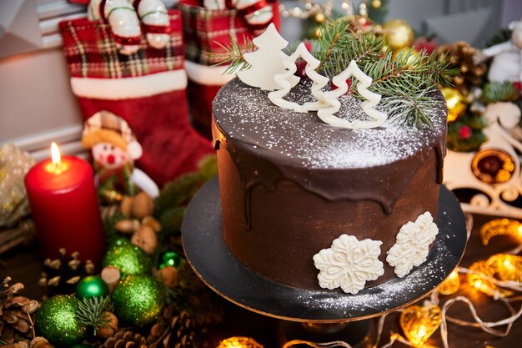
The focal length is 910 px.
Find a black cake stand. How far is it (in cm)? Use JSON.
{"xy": [312, 300], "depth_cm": 81.3}
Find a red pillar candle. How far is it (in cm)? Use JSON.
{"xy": [66, 207], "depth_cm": 96.5}
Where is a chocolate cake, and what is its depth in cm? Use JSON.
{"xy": [318, 180], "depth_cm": 76.4}
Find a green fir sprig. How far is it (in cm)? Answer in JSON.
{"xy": [378, 63], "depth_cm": 84.9}
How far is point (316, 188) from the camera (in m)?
0.77
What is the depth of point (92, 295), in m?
0.90
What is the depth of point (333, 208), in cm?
77.8
